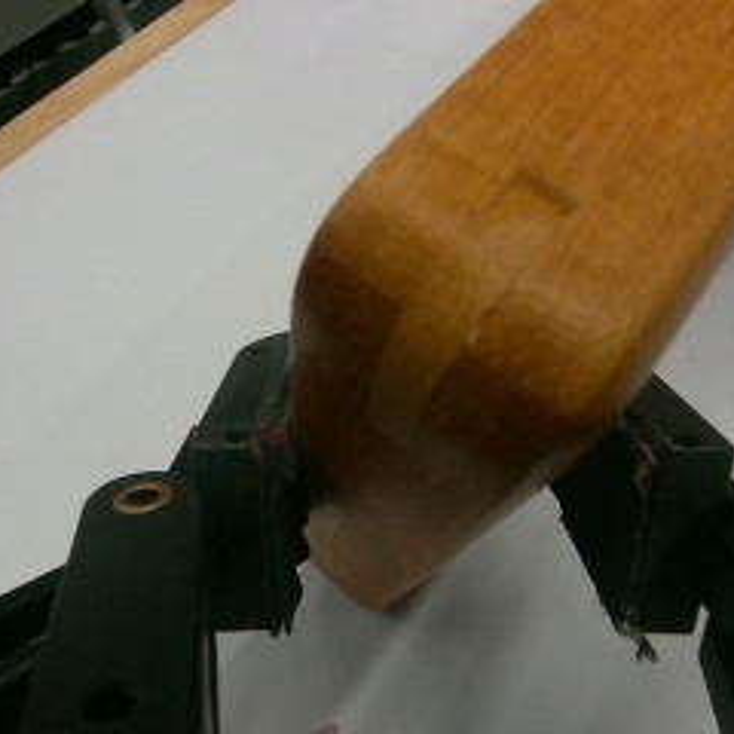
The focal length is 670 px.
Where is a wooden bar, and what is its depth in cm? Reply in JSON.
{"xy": [515, 261], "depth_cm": 5.1}
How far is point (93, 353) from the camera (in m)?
0.219
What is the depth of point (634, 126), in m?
0.055
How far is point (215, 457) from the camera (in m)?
0.074
